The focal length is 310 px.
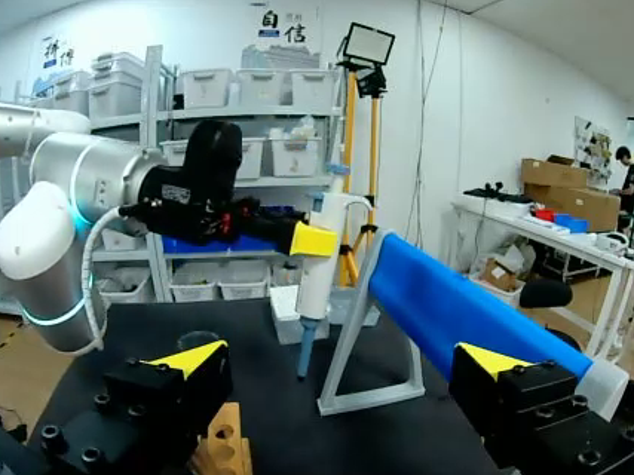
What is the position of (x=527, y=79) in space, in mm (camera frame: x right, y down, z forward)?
(2257, -1746, 2521)

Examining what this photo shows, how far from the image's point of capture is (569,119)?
2770 mm

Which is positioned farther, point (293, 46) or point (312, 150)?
point (293, 46)

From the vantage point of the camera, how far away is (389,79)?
227.5cm

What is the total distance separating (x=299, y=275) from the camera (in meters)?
2.108

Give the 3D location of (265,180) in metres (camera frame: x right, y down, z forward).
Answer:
(-0.298, -0.324, 1.749)

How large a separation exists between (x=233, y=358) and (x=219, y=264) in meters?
1.683

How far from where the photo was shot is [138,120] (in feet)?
5.019

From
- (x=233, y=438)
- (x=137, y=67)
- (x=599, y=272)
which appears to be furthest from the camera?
(x=599, y=272)

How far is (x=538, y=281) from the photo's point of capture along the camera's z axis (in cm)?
116.7

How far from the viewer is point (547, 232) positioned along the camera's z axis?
1.438m

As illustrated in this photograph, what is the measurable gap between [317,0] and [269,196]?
1.660 meters

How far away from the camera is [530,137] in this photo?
8.872 ft

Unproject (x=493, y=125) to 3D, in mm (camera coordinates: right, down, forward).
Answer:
(1710, -1110, 2577)

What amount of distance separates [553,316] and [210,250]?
2.501m

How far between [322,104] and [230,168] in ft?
5.303

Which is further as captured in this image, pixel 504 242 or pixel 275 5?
pixel 504 242

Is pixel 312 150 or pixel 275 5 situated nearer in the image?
pixel 312 150

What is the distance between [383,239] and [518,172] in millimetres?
3257

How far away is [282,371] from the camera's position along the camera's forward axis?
498mm

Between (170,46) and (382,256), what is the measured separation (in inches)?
96.42

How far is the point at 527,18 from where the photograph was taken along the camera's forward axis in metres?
1.949

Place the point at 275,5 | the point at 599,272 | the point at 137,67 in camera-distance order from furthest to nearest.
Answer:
1. the point at 599,272
2. the point at 275,5
3. the point at 137,67
